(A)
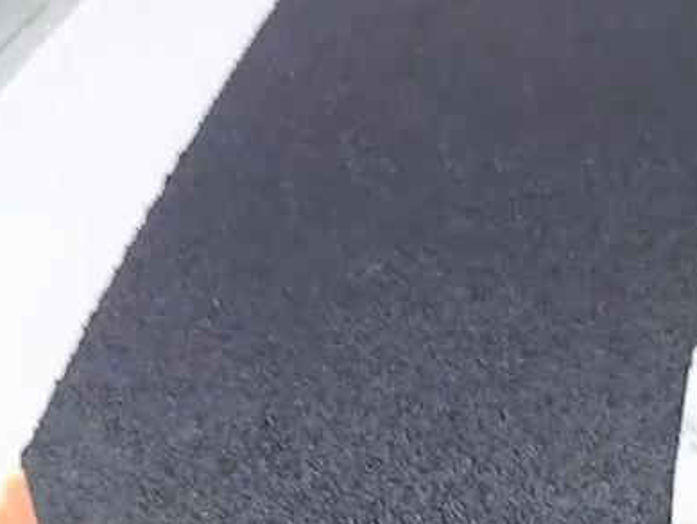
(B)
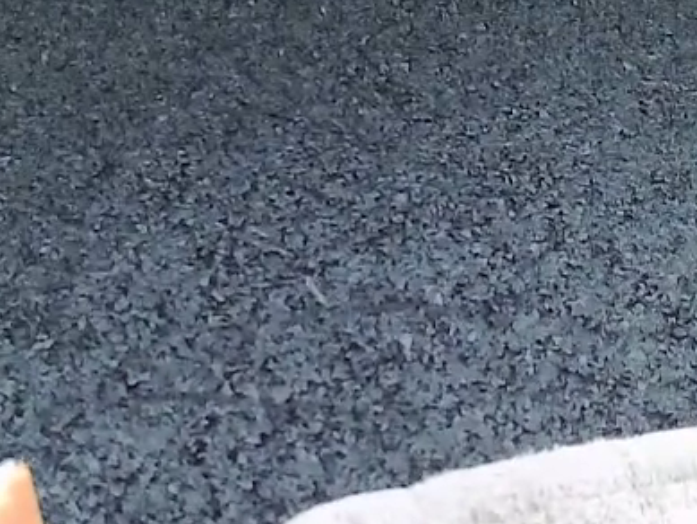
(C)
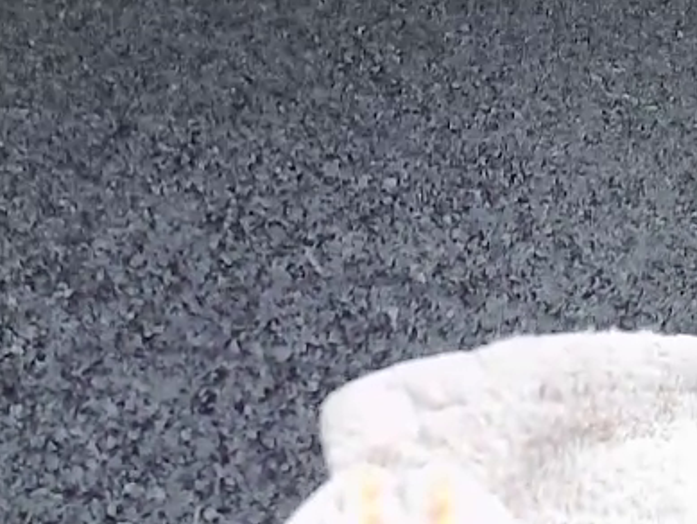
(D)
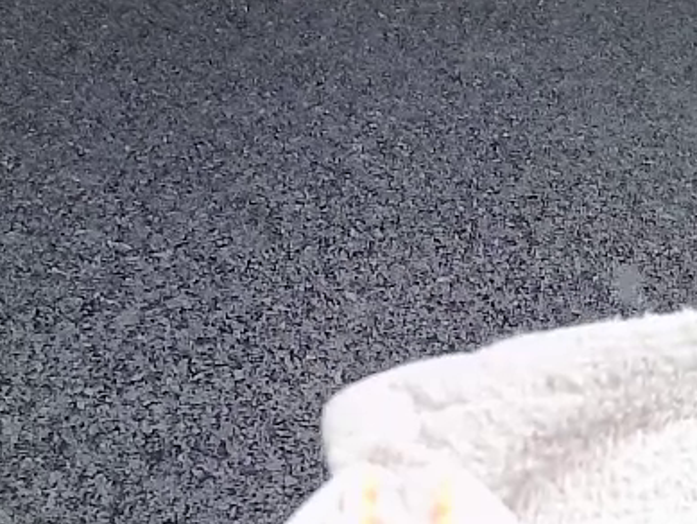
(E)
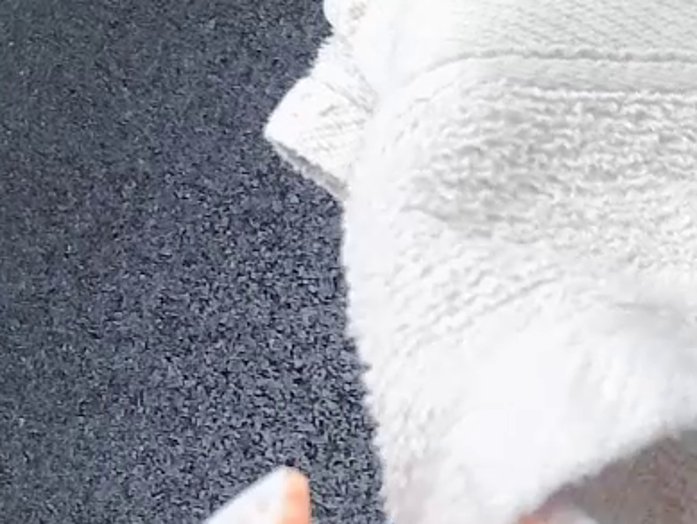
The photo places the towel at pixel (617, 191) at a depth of 5.0 in.
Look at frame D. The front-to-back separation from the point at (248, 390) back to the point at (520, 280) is 1.4 in.
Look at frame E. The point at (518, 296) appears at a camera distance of 4.9 in.
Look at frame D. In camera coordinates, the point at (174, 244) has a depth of 10.1 in.
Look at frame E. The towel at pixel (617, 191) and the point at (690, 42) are 0.9 in apart.
